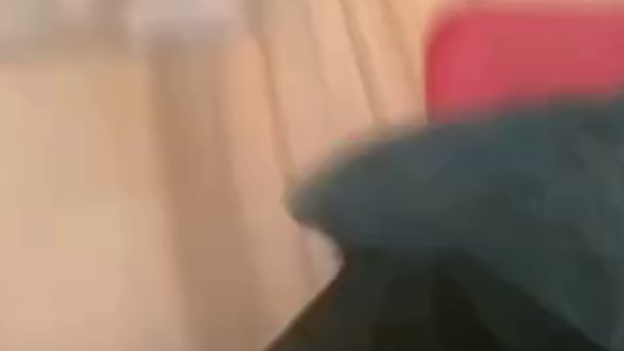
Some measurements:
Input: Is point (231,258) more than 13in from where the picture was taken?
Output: no
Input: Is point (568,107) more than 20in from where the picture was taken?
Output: no
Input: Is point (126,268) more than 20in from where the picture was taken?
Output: no
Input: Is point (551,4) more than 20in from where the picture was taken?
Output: no
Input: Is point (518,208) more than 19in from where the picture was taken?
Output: no
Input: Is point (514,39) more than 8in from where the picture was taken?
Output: yes
